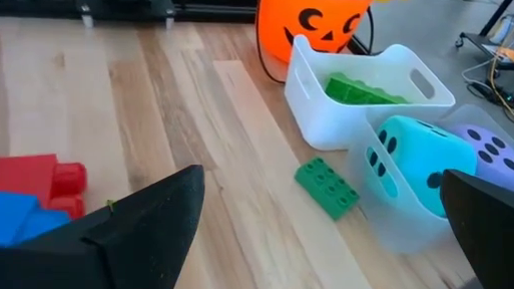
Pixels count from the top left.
Would the green brick seen at [328, 188] make it through a 2.6 cm-wide passage?
no
How long is the green brick seen at [328, 188], measured along its longest visible side? Measure in cm. No need to be exact.
~6 cm
The green brick seen at [328, 188] — depth? Measure in cm. No need to be exact.
~33 cm
Please report the distance between the lens and the teal die seen at [428, 152]. Measure in cm. No need to be exact.
~30 cm
distance from camera to the white bin seen at [392, 71]? Measure in cm. No need to be exact.
~50 cm
